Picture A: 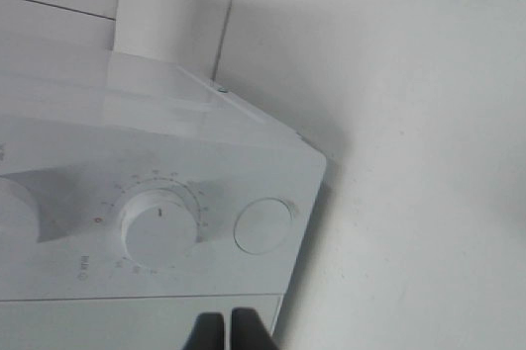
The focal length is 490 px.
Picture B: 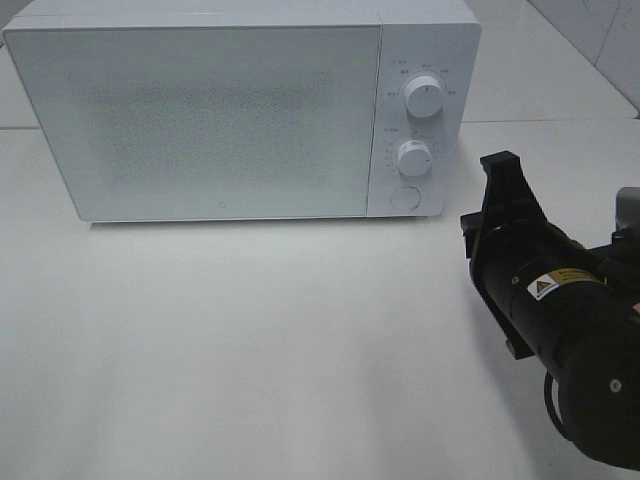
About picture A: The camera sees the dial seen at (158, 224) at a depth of 9.3 inches.
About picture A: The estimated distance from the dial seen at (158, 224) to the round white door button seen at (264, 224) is 2.7 inches.
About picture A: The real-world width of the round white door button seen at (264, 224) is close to 1.4 inches.
